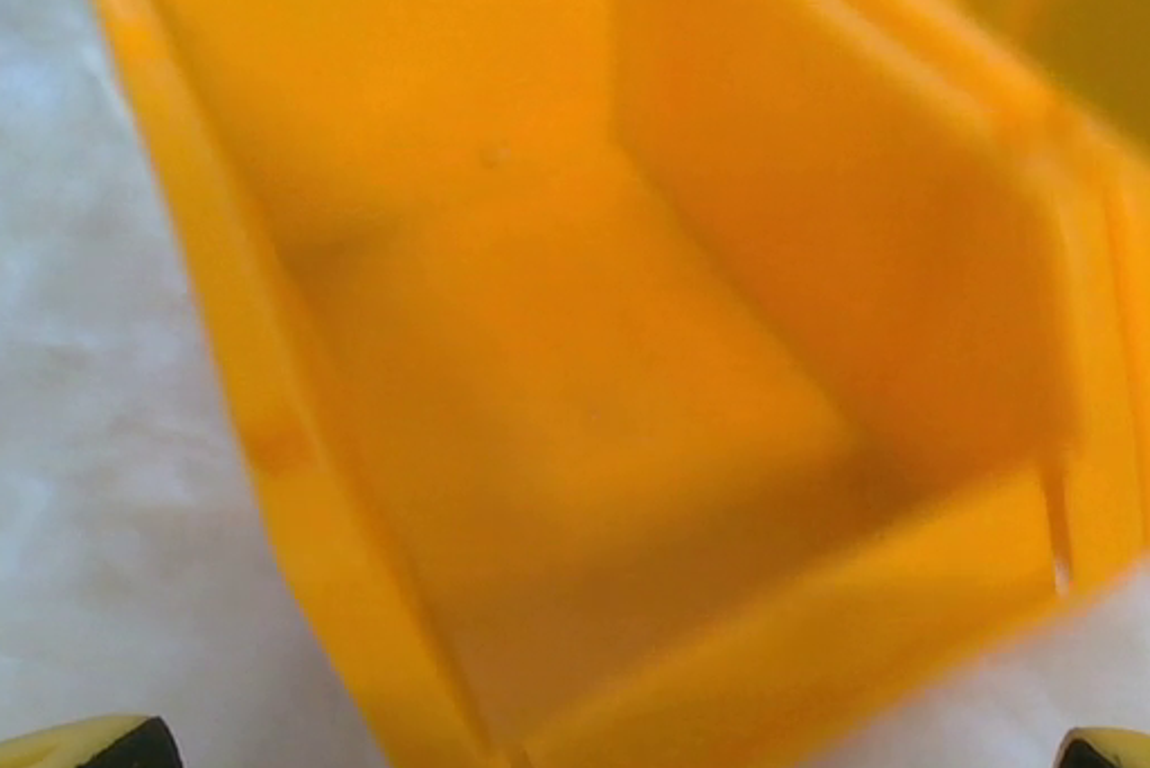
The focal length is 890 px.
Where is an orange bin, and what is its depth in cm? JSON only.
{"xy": [656, 280], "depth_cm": 22.2}
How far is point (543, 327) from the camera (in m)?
0.214
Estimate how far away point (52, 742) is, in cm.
8.3
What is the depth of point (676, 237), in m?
0.229
